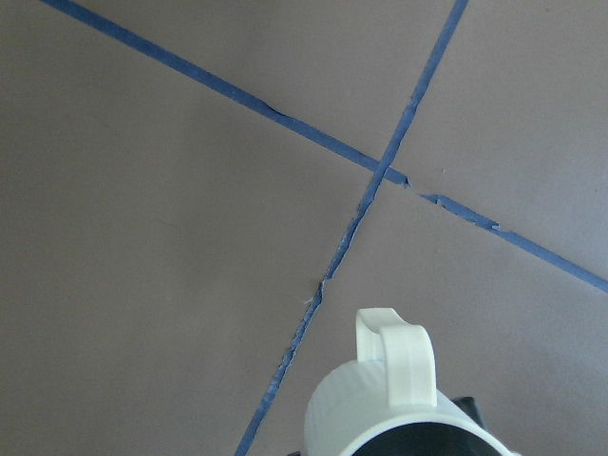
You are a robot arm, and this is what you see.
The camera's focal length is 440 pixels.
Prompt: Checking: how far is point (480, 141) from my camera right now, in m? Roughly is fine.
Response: It's 0.38 meters away.

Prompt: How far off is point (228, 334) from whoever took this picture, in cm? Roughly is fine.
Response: That's 37 centimeters.

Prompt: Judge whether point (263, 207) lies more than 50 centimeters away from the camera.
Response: no

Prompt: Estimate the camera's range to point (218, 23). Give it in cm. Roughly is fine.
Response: The depth is 33 centimeters.

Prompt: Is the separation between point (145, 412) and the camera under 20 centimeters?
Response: no

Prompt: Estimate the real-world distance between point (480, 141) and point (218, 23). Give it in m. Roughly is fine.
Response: Best guess: 0.24 meters.

